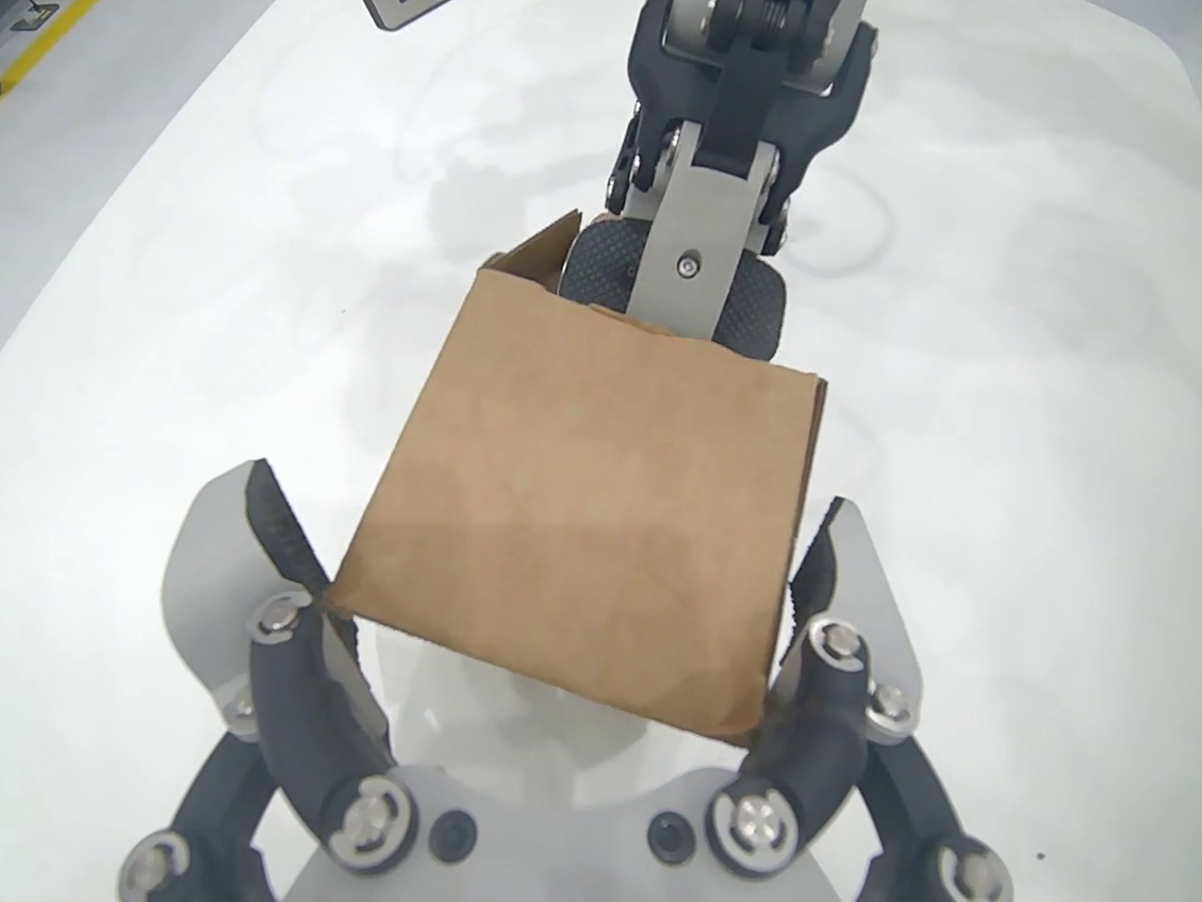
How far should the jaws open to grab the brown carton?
roughly 81 millimeters

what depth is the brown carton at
roughly 99 millimeters

